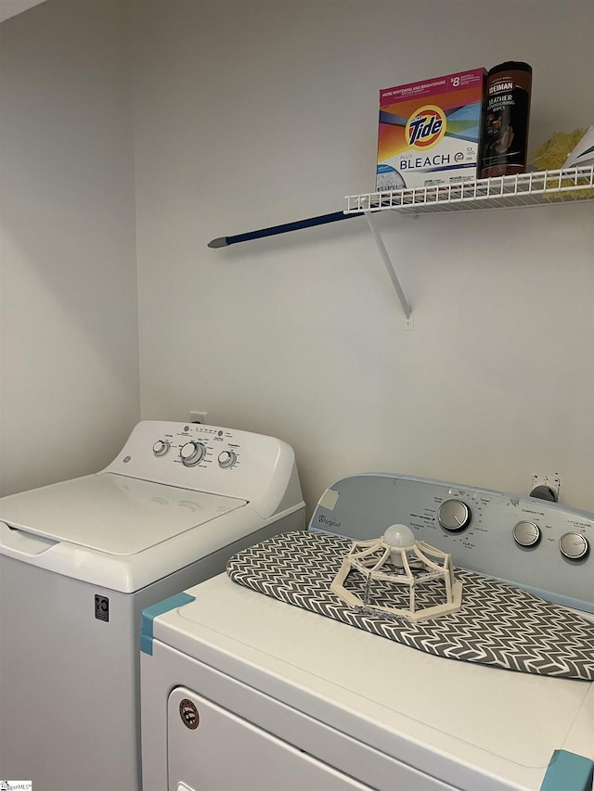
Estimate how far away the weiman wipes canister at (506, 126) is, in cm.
116.7
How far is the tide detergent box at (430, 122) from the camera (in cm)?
122.8
